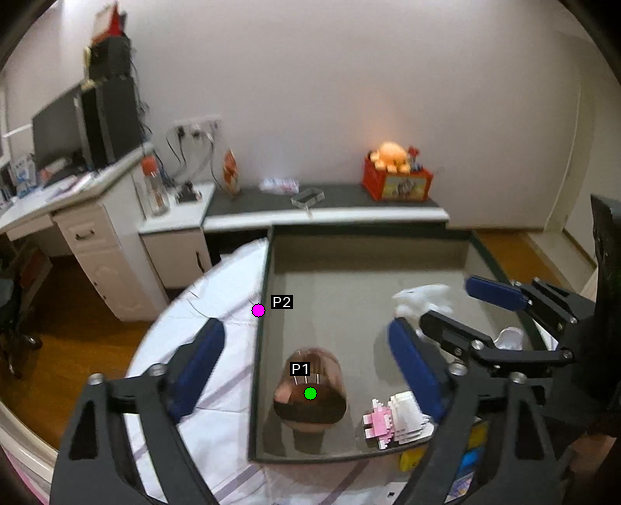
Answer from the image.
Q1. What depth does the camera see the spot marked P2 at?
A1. around 17.6 cm

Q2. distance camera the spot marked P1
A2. around 11.3 cm

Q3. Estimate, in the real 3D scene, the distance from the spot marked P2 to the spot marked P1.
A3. around 7.9 cm

